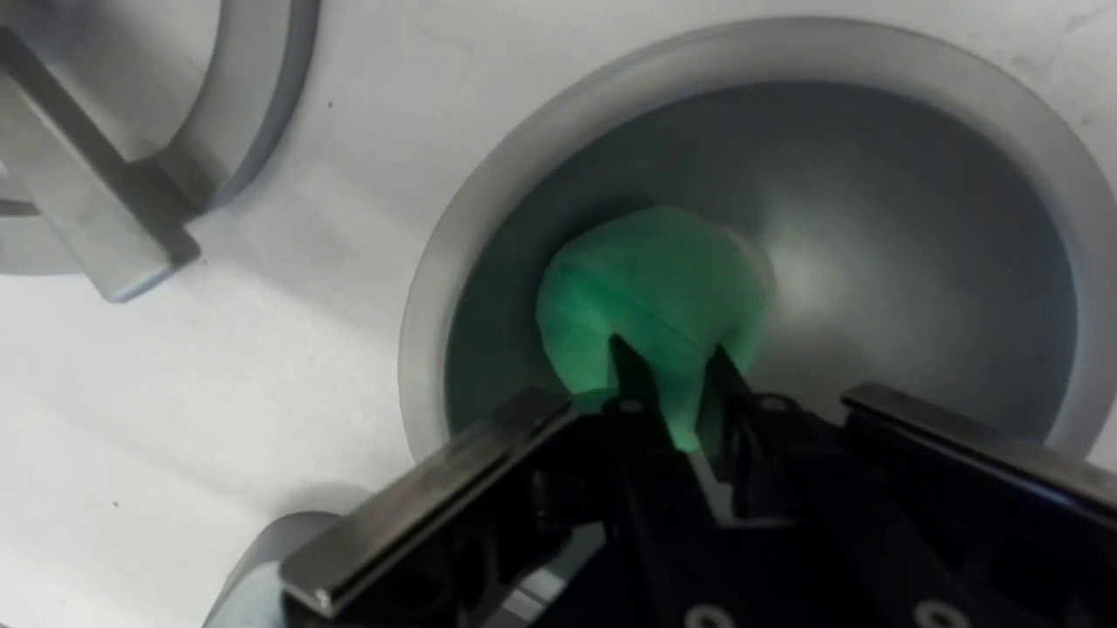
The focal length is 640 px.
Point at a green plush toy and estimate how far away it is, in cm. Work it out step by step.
Pixel: (660, 279)
Edge pixels: (544, 270), (752, 360)
Size in the image = √((752 - 544)² + (360 - 270)²) = 227 px
Actual size ≈ 5.5 cm
Distance = focal length × actual size / size in the image = 640 × 5.5 / 227 = 15.5 cm
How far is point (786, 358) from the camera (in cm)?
16.3
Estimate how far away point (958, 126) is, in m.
0.130
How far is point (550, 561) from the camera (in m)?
0.119
